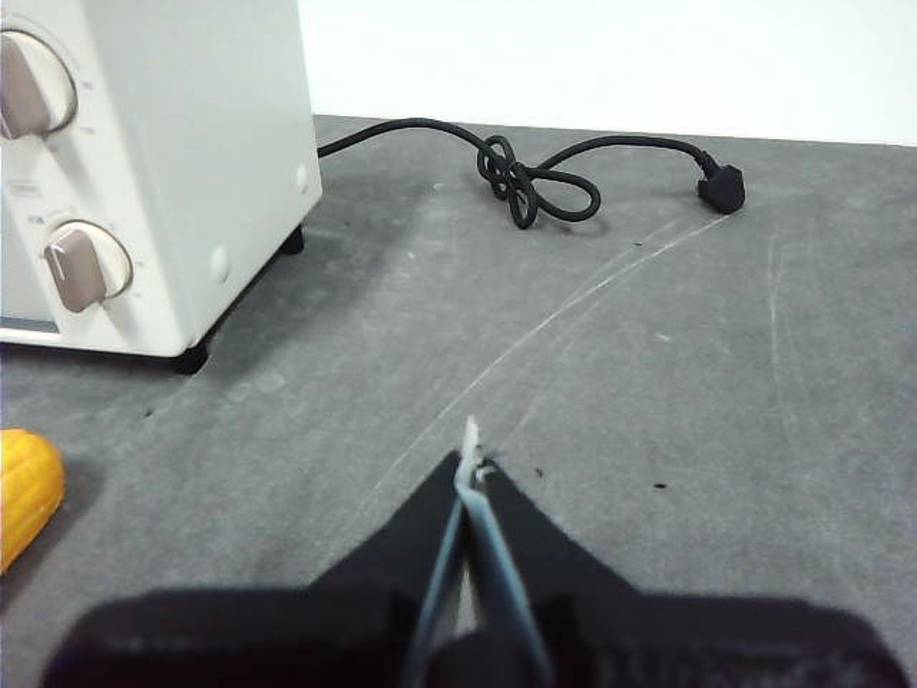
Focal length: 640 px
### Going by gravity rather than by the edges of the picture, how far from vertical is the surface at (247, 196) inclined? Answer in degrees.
1

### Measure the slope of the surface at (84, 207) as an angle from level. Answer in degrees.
89

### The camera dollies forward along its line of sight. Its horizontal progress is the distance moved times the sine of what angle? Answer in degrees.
55

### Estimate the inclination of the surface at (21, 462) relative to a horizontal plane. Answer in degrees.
46

